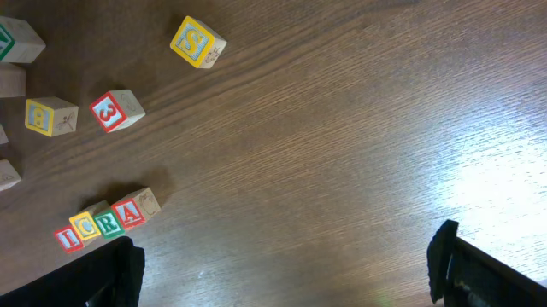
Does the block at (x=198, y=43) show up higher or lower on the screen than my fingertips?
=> Higher.
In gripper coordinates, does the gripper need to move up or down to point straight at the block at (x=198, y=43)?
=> Up.
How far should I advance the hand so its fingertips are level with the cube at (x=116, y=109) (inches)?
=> 7.0 in.
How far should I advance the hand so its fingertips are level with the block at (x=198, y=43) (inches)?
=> 6.8 in.
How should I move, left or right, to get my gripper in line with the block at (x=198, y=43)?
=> Left.
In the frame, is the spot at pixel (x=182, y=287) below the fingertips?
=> Yes.
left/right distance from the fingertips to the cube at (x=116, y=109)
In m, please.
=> 0.146 m left.
